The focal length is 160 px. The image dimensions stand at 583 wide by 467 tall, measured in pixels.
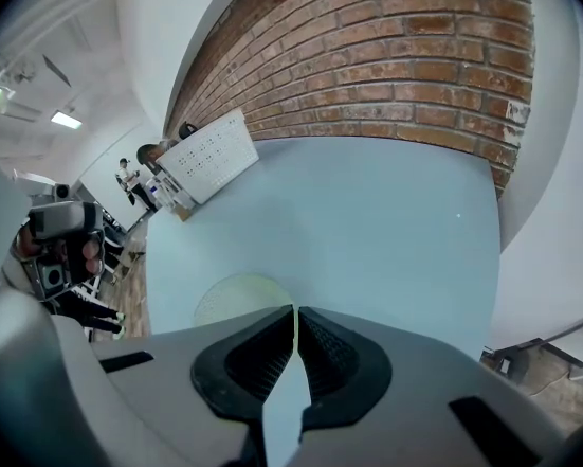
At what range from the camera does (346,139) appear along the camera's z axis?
502 millimetres

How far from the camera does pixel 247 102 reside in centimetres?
71.0

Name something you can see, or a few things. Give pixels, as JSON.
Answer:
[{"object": "cup", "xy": [234, 293]}, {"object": "brick wall", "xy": [380, 52]}]

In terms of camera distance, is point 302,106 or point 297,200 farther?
point 302,106

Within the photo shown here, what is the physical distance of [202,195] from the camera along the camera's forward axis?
0.533 metres

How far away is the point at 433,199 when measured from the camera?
233 mm

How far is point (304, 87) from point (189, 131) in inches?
57.38

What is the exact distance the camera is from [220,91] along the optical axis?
764 mm

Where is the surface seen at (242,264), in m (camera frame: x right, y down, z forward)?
(-0.092, 0.058, 0.294)

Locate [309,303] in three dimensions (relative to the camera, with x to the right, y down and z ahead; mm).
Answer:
(24, 95, 206)

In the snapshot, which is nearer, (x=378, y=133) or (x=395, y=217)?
(x=395, y=217)

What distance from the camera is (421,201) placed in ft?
0.789

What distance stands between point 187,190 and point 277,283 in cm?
47.6

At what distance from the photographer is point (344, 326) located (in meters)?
0.078

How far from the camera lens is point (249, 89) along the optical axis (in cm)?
62.8

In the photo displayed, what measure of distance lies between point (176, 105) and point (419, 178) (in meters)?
2.501

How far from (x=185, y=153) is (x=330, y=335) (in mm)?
590

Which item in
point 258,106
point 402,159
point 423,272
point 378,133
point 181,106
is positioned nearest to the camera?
point 423,272
